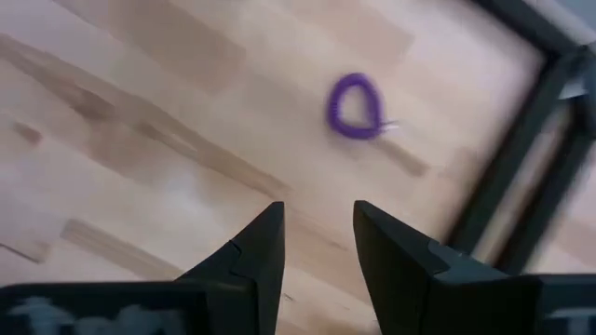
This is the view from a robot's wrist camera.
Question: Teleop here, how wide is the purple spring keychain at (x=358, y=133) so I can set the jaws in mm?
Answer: Around 46 mm, I'd say.

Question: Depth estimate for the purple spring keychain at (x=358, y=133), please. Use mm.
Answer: The depth is 250 mm.

